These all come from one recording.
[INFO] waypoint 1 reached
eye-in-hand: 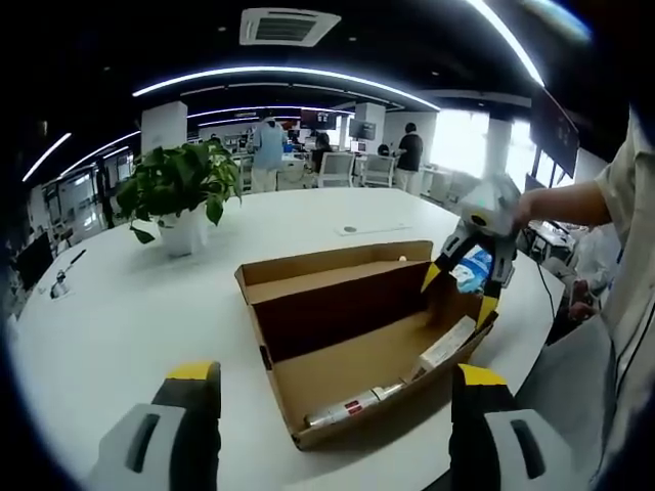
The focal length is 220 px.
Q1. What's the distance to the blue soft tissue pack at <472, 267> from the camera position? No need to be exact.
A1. Approx. 435 mm

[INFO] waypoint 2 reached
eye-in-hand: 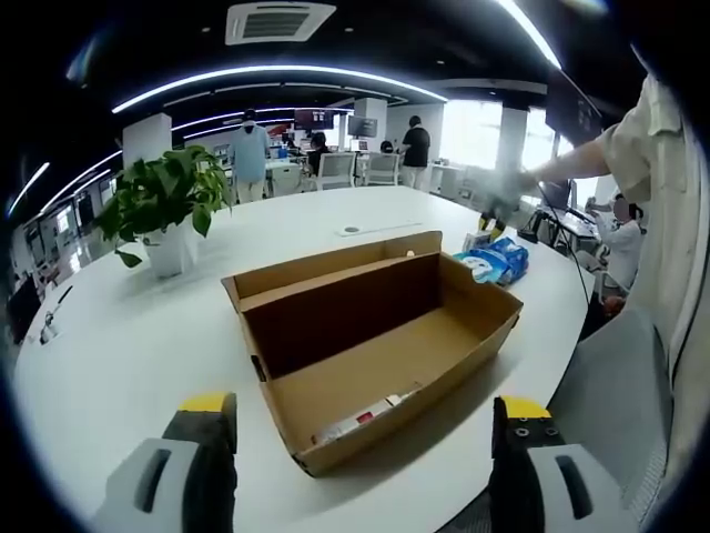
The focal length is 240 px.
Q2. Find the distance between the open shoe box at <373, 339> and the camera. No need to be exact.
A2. Approx. 310 mm

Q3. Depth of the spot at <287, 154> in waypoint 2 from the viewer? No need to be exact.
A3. Approx. 4428 mm

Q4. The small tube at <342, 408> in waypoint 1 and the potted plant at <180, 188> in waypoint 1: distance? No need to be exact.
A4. Approx. 489 mm

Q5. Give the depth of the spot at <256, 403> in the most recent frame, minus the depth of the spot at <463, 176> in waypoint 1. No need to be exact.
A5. -3487 mm

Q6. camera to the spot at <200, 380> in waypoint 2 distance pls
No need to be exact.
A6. Approx. 228 mm

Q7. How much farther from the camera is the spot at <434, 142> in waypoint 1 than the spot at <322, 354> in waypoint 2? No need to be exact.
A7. 4118 mm

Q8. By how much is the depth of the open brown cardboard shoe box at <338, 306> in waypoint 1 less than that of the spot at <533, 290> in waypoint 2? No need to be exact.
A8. 152 mm

